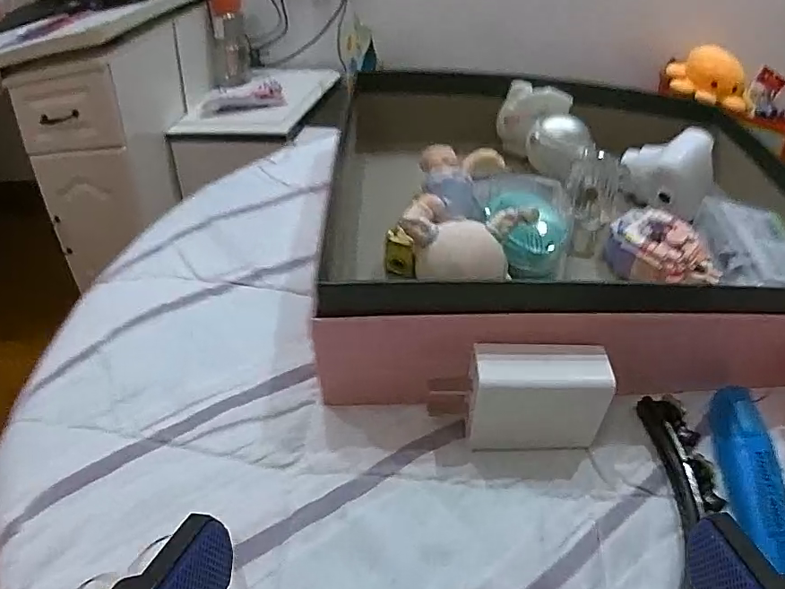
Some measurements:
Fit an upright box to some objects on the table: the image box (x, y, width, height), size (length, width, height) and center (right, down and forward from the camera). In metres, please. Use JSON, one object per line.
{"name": "white rectangular box", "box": [467, 344, 149, 105], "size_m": [0.048, 0.020, 0.033], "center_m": [0.050, 0.039, 0.189]}

